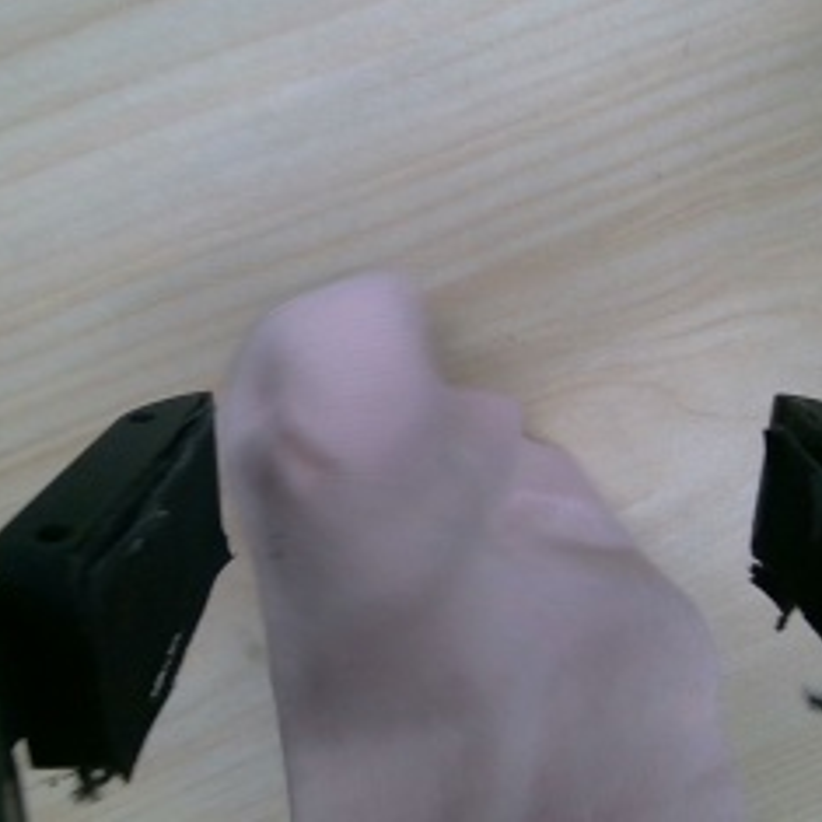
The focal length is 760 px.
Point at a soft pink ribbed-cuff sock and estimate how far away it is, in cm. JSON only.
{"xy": [491, 659], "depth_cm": 15.1}
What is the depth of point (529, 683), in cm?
15.1
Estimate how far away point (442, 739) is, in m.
0.148
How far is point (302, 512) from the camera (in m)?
0.149
